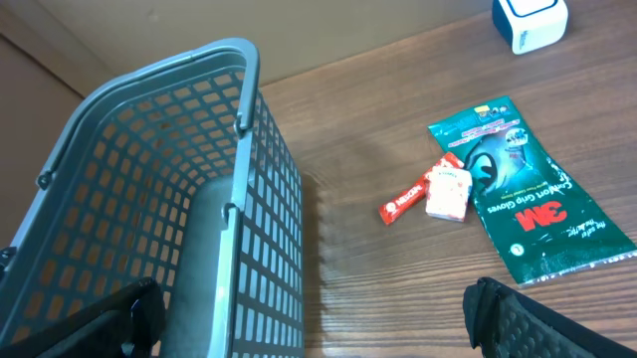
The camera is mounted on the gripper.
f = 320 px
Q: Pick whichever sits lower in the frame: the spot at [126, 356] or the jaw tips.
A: the spot at [126, 356]
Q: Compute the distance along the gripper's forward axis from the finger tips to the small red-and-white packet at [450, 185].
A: around 35.5 centimetres
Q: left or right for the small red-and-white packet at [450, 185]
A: right
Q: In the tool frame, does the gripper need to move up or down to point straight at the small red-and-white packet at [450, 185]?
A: down
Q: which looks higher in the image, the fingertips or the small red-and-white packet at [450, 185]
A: the small red-and-white packet at [450, 185]
